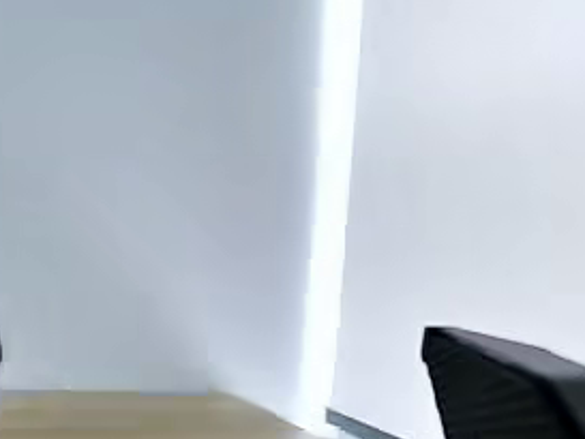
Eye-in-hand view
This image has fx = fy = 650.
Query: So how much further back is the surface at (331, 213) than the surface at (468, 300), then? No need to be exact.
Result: 12 centimeters behind.
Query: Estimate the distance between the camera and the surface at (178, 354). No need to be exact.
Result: The depth is 73 centimeters.
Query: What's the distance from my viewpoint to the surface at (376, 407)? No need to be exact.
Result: Depth: 80 centimeters.
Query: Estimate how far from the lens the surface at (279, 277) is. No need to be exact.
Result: The camera is 79 centimeters from the surface at (279, 277).
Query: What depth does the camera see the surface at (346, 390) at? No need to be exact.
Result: It's about 84 centimeters away.
